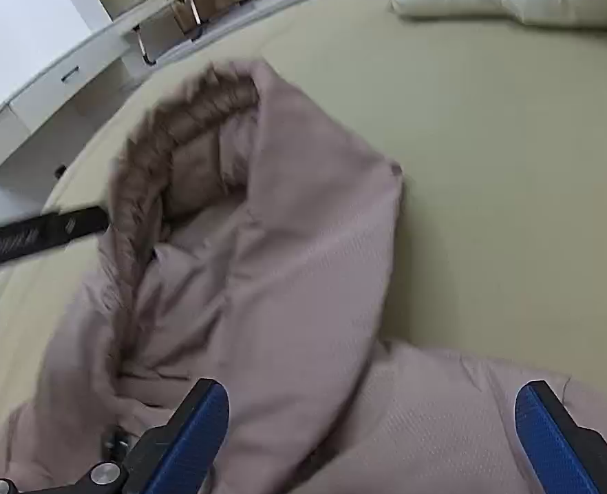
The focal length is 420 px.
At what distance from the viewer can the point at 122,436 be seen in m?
0.21

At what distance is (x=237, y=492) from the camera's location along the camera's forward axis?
0.16 meters

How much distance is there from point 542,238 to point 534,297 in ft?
0.14

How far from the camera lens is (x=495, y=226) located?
0.23 m

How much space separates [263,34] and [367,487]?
1.02 metres

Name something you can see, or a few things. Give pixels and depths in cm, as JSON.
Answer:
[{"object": "hood", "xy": [259, 244], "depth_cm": 22.6}]

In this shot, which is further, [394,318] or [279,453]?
[394,318]

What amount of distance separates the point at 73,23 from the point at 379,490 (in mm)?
2513

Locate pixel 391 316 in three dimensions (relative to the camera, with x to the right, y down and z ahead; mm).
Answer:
(48, 38, 227)

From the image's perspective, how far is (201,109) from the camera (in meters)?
0.31

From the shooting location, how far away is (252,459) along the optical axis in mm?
168

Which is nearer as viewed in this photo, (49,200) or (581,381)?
(581,381)

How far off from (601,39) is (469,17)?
0.691 ft

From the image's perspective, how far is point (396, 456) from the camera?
146 mm

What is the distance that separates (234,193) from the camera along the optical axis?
13.00 inches

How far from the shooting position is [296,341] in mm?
186

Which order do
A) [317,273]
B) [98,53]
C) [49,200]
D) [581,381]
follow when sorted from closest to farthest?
[581,381] → [317,273] → [49,200] → [98,53]

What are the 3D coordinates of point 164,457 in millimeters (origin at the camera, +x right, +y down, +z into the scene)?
(-31, 42, 77)
